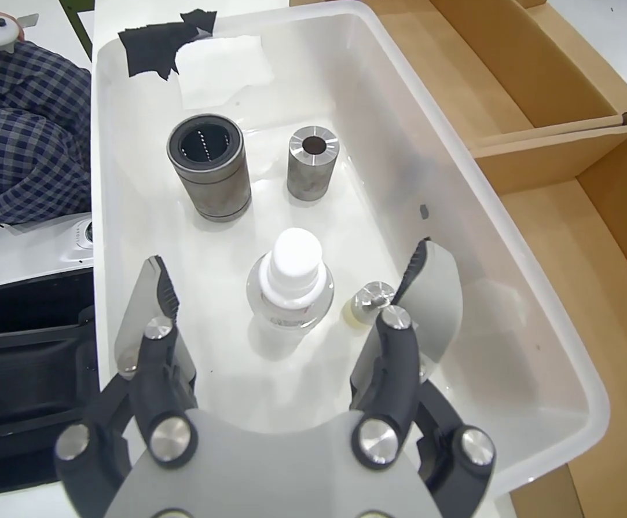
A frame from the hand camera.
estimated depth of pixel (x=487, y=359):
168 millimetres
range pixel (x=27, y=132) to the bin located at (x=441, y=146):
570 millimetres
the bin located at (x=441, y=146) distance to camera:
160 millimetres
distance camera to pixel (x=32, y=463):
359 millimetres
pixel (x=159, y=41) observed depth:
169 millimetres
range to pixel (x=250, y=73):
213 millimetres
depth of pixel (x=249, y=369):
196 millimetres
